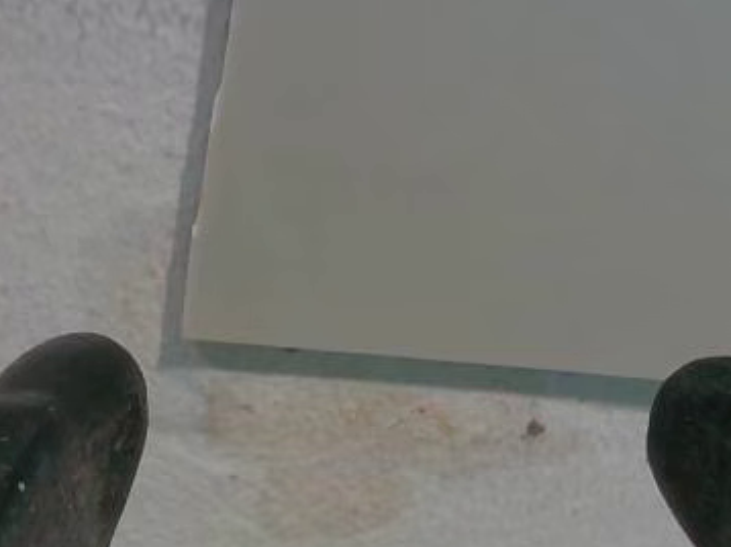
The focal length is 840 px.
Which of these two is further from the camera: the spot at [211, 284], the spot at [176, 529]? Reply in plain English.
The more distant is the spot at [176, 529].
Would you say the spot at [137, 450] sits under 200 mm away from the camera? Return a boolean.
true
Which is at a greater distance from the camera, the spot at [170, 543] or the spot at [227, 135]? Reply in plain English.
The spot at [170, 543], by depth.
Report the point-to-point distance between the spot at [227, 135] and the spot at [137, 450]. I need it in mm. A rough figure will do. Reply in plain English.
About 76 mm, straight-line.
